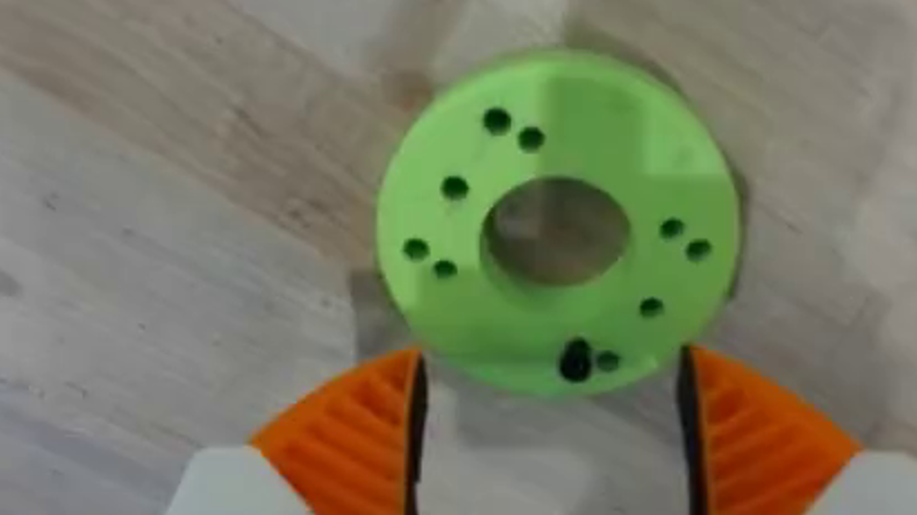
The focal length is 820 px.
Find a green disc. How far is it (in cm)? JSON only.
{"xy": [561, 117], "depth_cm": 18.2}
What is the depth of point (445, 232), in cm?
19.6
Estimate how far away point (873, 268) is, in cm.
21.7
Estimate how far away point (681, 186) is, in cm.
18.8
